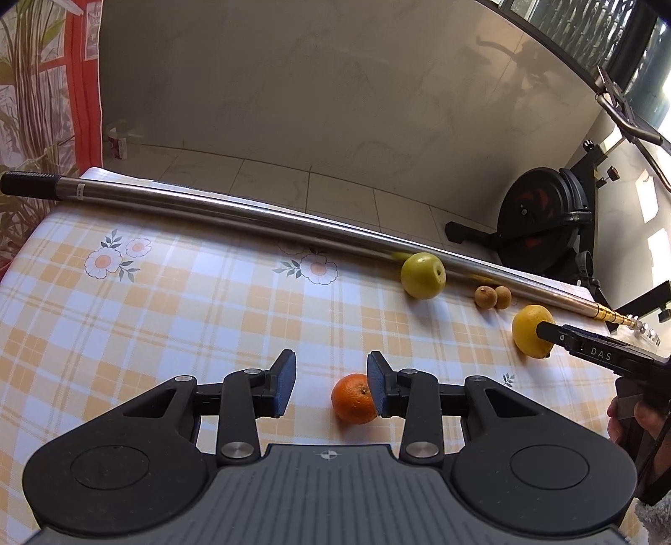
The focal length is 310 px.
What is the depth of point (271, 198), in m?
1.15
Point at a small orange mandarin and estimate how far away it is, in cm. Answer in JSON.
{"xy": [353, 398], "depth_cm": 20.4}
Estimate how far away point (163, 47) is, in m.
0.83
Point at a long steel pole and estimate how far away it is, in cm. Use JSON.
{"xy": [250, 211], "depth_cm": 29.8}
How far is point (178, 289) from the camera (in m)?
0.25
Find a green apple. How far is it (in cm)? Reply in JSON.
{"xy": [423, 276], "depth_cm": 29.8}
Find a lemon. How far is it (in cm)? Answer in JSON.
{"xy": [529, 331], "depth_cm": 29.8}
